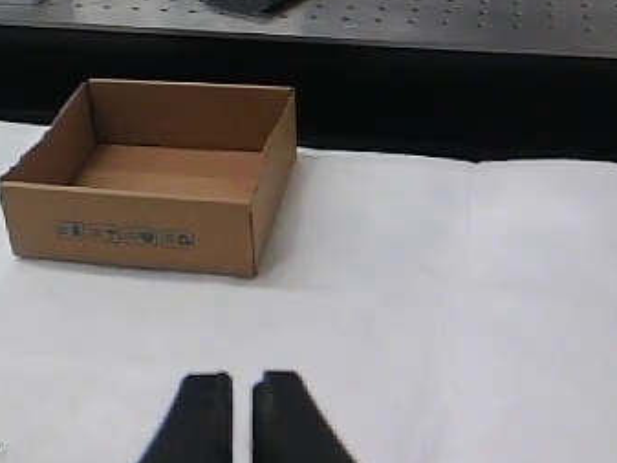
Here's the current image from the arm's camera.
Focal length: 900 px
Depth-wise, the surface at [486, 366] or the surface at [493, 103]: which comes first?
A. the surface at [486, 366]
B. the surface at [493, 103]
Answer:
A
How far away from the viewer does the surface at [341, 176] sit?
A. 179.9 cm
B. 59.9 cm
C. 311.7 cm
D. 103.8 cm
Answer:
B
Need depth of the surface at [72, 110] from the camera.
A. 170.5 cm
B. 119.8 cm
C. 59.2 cm
D. 84.2 cm
Answer:
C
Tell me the distance from the viewpoint to the surface at [110, 286].
A. 50.4 cm
B. 25.8 cm
C. 13.3 cm
D. 6.8 cm
Answer:
A
Say whether the surface at [10, 324] is located less than 24 cm from the camera that shot this.
A. No
B. Yes
Answer:
A
Find the real distance, not the image one, between the surface at [493, 103] and the surface at [486, 366].
A. 47.5 cm
B. 26.0 cm
Answer:
B
